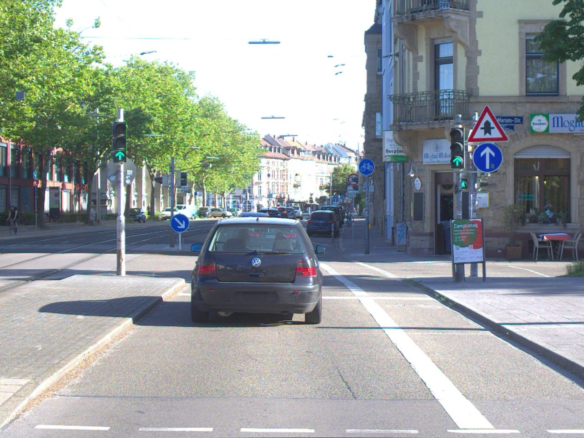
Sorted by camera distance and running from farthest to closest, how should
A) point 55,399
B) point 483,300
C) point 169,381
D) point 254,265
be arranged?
point 483,300 → point 254,265 → point 169,381 → point 55,399

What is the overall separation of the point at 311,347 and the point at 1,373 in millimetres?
4267

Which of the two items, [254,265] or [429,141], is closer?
[254,265]

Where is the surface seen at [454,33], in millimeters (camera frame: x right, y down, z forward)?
(5300, -6024, 40667)

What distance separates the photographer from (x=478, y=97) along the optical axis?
3992cm

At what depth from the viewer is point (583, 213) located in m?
39.6

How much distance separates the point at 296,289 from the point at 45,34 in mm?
44701

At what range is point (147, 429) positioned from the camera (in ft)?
29.0

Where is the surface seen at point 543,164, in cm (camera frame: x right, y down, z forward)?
(810, -173, 4013)

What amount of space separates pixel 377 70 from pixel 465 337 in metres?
56.5

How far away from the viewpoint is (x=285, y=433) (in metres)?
8.76

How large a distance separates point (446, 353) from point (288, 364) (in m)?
2.04

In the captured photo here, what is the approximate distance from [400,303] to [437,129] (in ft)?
64.3

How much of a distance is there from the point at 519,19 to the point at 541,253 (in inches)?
293

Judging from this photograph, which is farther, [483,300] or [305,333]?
[483,300]

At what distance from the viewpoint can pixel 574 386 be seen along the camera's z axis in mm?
11047

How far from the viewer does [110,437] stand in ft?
28.0

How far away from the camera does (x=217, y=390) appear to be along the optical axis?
10.6m

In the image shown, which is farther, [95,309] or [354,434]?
[95,309]

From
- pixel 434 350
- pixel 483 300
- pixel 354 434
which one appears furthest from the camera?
pixel 483 300

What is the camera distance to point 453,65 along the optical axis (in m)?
41.0

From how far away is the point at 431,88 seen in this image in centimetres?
4147

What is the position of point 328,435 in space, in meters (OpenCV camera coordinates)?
(0.25, 1.48, 8.60)
